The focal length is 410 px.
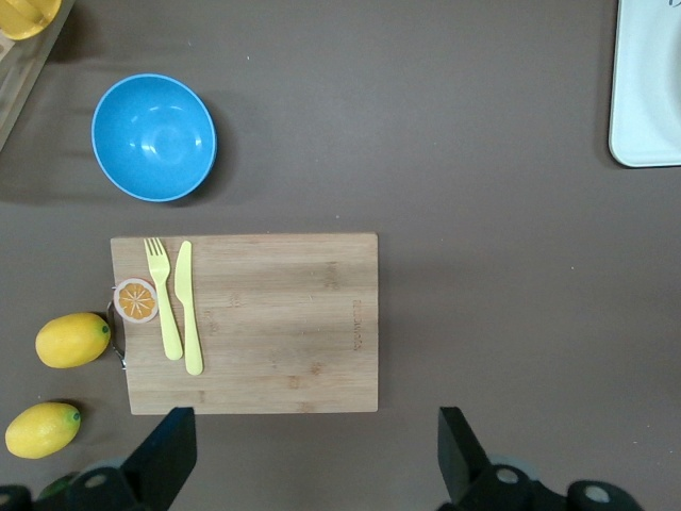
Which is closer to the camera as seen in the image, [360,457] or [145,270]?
[145,270]

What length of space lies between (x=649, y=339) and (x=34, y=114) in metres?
0.830

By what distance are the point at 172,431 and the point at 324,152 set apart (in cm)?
41.6

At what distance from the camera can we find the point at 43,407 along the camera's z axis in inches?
20.75

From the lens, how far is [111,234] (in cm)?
51.9

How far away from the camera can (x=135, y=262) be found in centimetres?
51.0

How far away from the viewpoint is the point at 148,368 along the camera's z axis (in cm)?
53.5

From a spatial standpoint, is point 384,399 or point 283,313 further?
point 384,399

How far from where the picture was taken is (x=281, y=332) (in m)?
0.527

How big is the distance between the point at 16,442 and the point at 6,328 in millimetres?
145

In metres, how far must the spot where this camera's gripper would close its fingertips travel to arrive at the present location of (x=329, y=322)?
0.361

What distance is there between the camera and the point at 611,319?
538 mm

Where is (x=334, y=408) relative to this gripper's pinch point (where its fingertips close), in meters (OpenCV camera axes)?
(-0.002, 0.134, 0.381)

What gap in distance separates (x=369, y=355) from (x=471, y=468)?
0.424 meters

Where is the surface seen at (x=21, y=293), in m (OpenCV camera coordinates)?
(-0.419, 0.043, 0.532)

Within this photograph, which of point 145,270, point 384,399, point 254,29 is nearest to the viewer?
point 254,29

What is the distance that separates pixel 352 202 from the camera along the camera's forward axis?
512mm

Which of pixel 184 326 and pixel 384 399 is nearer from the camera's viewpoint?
pixel 184 326

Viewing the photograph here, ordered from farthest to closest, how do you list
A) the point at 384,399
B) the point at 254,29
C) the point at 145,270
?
1. the point at 384,399
2. the point at 145,270
3. the point at 254,29

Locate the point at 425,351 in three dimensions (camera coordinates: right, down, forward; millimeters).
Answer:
(107, 121, 545)

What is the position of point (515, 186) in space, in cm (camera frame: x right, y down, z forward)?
(21.3, -9.1, 50.9)

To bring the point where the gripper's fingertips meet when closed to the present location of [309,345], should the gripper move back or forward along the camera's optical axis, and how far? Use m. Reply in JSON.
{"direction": "forward", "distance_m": 0.366}

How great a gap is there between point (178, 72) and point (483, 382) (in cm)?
55.0

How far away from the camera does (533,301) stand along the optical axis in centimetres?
53.4

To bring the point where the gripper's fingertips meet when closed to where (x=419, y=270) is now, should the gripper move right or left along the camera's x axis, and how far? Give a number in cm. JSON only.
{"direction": "right", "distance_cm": 10.7}

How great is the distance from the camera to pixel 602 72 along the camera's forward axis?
48.6 cm

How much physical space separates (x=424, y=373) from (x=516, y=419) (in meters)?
0.147
